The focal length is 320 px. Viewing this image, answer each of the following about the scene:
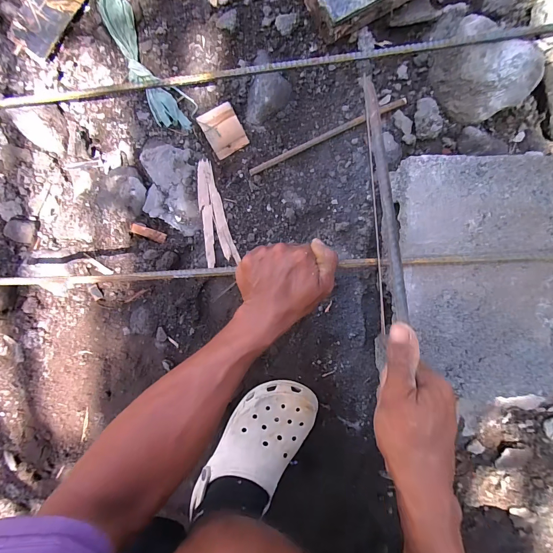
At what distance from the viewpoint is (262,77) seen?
46.0 centimetres

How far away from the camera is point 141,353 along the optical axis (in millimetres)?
501

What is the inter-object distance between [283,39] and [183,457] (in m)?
0.565

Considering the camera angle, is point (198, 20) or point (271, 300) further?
point (198, 20)

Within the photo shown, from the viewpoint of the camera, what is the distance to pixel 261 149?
0.489m

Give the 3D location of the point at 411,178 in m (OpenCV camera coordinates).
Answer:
(0.152, -0.112, 0.368)

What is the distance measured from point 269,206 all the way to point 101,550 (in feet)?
1.364

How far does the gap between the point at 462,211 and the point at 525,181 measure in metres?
0.070

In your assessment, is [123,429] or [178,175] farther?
[178,175]

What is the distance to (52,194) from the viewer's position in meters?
0.479

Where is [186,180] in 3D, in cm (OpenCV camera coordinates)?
(-14.2, -15.2, 48.6)

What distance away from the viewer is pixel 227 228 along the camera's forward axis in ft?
1.617

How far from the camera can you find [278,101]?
1.515ft

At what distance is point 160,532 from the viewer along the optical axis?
0.303 m

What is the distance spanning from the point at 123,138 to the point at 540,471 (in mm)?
853

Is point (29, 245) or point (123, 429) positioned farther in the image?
point (29, 245)

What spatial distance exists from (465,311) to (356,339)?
0.541 feet

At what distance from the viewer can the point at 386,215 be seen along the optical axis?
1.023ft

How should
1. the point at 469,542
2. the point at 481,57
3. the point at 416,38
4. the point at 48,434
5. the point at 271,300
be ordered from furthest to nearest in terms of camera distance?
1. the point at 469,542
2. the point at 48,434
3. the point at 416,38
4. the point at 481,57
5. the point at 271,300

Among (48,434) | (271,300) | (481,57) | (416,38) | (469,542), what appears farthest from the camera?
(469,542)

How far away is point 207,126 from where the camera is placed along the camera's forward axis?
469mm

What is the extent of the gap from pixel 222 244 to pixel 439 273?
0.971ft

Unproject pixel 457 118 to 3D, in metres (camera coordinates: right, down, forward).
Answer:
(0.258, -0.228, 0.465)
